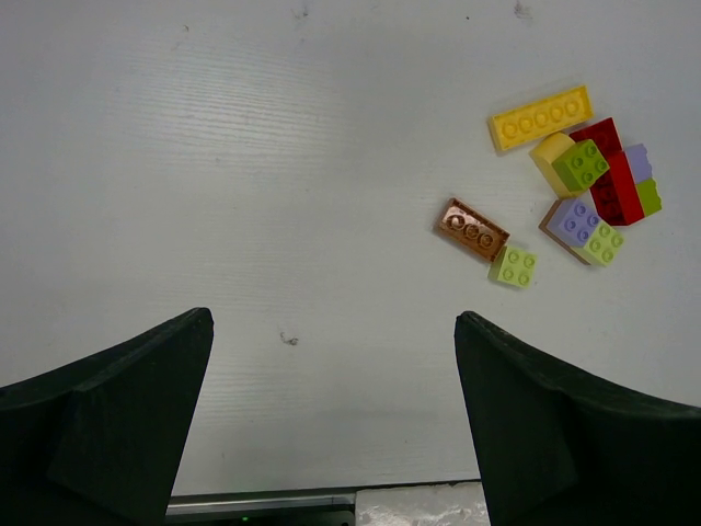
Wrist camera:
[request] Suppose a camera move to centre the lavender brick at (573,219) is too large. Which side of centre will the lavender brick at (573,219) end up on, left or right?
[reply] left
[request] Which side border of the image, right or left, has more space between it and the red brick at (608,175)?
[reply] left
